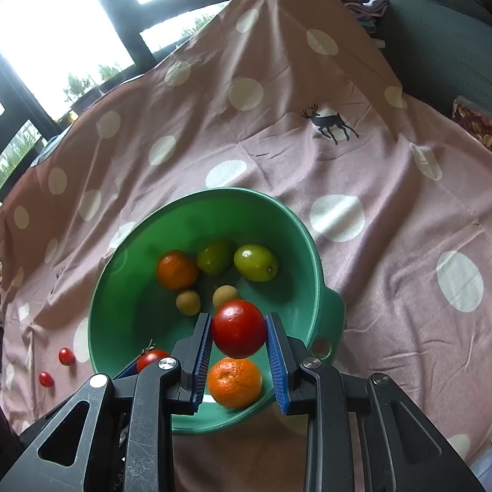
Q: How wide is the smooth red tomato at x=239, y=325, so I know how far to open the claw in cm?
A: 2.8 centimeters
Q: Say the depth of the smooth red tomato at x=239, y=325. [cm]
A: 10.9 centimeters
